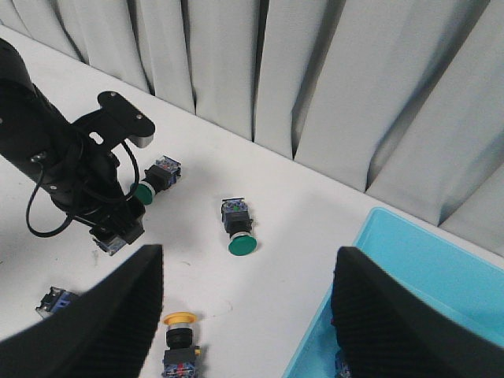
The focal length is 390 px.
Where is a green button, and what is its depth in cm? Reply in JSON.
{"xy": [244, 244], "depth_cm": 50.9}
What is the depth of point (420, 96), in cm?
46.8
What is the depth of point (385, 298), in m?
0.084
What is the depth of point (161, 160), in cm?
58.6
